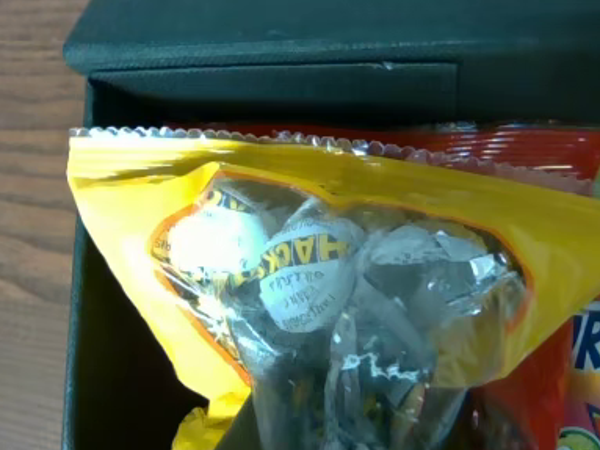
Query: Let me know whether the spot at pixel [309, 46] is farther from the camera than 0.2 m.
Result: No.
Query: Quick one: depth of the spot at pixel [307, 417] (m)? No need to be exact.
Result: Approximately 0.07 m.
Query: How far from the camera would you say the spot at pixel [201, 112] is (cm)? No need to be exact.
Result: Roughly 13 cm.
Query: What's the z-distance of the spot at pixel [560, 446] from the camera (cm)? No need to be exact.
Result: It's roughly 13 cm from the lens.
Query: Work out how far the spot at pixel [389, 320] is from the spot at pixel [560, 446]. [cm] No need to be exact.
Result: My estimate is 8 cm.
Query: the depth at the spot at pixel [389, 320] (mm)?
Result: 89 mm from the camera.
